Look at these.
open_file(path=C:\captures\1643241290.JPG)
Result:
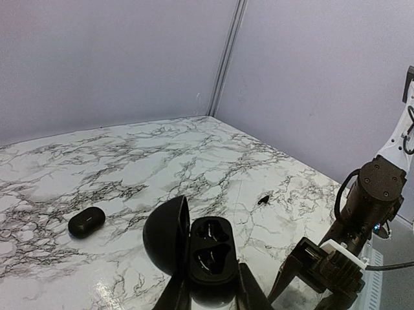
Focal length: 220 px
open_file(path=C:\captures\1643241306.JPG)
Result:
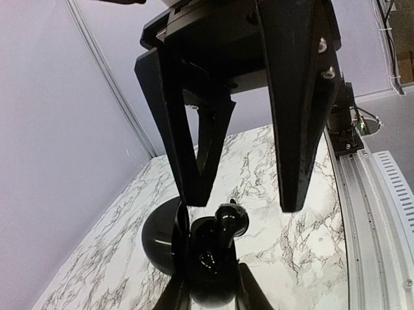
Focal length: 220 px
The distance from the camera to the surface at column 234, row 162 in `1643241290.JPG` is 63.2 cm.
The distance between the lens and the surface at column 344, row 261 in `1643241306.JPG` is 22.7 cm.
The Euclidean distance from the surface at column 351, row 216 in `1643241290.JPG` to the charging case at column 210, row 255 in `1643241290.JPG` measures 22.2 cm.
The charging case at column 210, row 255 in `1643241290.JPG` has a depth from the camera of 8.5 cm.
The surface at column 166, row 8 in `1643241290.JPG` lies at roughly 60.4 cm from the camera.
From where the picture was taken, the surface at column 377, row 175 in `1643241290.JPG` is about 19.6 cm away.
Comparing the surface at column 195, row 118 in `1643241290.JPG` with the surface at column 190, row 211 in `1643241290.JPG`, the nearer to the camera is the surface at column 190, row 211 in `1643241290.JPG`.
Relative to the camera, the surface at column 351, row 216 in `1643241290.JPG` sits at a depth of 22.3 cm.
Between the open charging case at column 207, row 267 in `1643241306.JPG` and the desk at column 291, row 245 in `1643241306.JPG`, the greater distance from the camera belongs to the desk.
